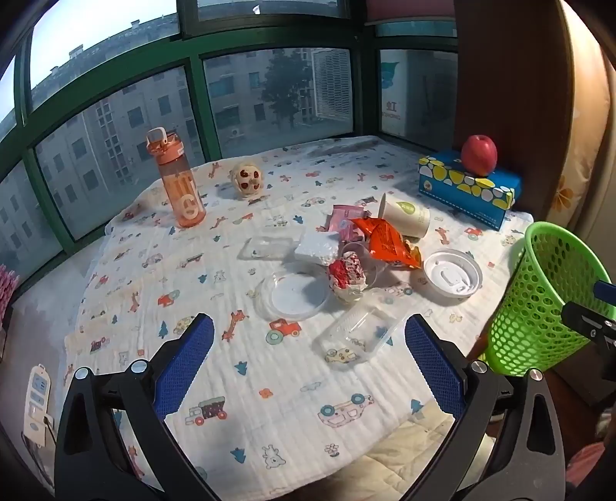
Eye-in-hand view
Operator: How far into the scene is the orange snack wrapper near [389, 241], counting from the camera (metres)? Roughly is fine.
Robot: The depth is 0.30 m.
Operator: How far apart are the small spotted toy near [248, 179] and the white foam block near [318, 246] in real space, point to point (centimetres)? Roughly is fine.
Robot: About 29 cm.
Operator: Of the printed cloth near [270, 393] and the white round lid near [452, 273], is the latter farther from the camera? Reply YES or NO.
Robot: YES
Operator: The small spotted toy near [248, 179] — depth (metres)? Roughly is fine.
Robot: Around 0.53 m.
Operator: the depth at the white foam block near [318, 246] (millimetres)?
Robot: Estimated at 349 mm.
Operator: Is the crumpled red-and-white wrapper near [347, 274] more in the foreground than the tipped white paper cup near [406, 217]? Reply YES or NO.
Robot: YES
